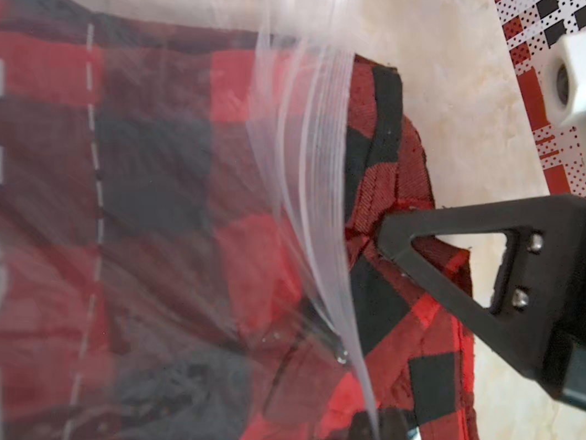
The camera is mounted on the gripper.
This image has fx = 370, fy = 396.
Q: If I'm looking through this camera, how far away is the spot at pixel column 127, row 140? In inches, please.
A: 5.6in.
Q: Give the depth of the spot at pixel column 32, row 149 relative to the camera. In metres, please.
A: 0.129m.
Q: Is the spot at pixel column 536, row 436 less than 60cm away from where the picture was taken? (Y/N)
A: Y.
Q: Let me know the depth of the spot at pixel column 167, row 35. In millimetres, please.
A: 166mm.
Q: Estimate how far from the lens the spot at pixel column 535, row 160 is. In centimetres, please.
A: 33.5cm.
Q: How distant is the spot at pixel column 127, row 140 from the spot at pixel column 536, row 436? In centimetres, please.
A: 33.2cm.
